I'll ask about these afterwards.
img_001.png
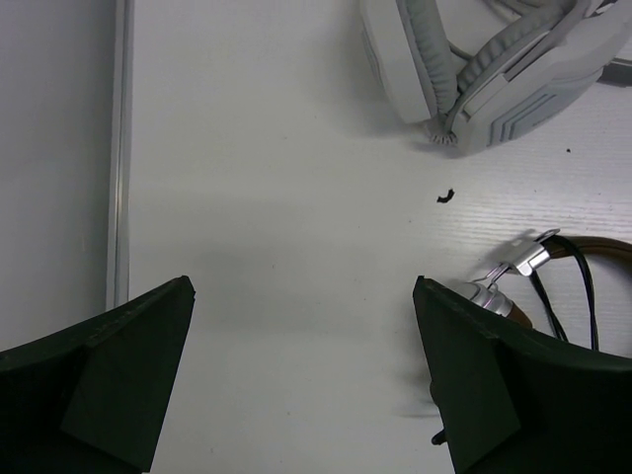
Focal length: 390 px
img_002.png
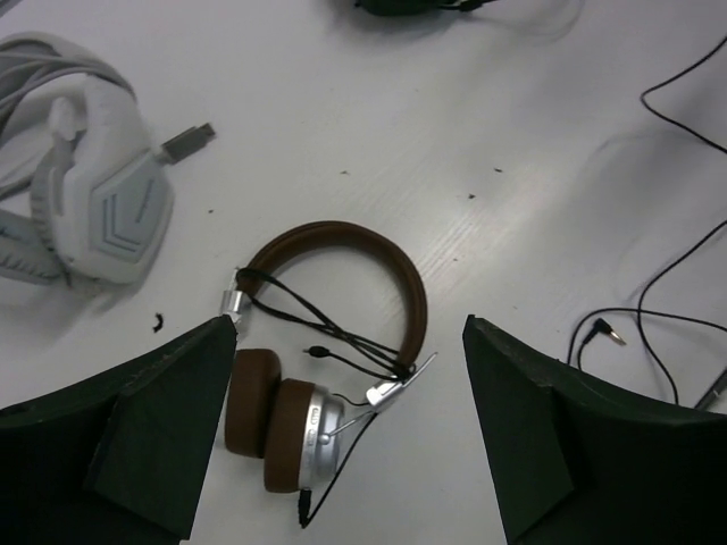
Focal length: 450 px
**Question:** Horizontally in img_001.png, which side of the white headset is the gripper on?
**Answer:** left

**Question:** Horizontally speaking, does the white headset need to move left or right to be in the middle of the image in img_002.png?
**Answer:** right

